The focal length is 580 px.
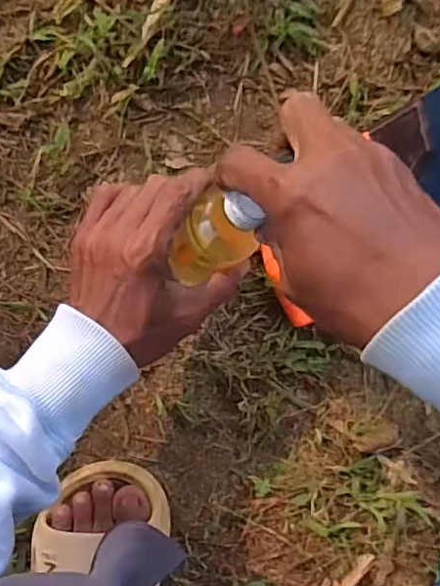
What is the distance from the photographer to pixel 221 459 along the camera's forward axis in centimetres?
50.4

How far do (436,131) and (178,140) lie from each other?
197mm

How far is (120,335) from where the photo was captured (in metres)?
0.351

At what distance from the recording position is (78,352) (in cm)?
34.0

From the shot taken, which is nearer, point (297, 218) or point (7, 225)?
point (297, 218)

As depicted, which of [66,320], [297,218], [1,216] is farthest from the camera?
[1,216]

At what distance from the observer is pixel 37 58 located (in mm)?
480

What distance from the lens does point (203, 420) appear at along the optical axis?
505 millimetres

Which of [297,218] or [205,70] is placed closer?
[297,218]

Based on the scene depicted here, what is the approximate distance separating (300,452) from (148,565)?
0.799 feet

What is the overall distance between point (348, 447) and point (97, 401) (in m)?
0.257

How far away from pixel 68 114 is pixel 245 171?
263 mm

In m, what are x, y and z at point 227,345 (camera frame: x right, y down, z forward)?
(0.005, 0.047, 0.501)

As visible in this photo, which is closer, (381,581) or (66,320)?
(66,320)

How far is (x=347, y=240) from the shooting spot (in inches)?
10.08

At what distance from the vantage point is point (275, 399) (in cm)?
50.1

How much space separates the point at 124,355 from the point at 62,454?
72 mm

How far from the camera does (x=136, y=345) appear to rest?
1.164 feet

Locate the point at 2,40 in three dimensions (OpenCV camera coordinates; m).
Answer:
(-0.178, -0.202, 0.479)

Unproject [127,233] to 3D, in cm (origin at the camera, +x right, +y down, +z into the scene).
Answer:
(-5.6, -3.4, 34.7)

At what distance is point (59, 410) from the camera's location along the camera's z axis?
1.085 feet

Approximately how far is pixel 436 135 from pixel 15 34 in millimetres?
336

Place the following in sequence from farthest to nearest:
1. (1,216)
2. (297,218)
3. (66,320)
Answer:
(1,216) → (66,320) → (297,218)
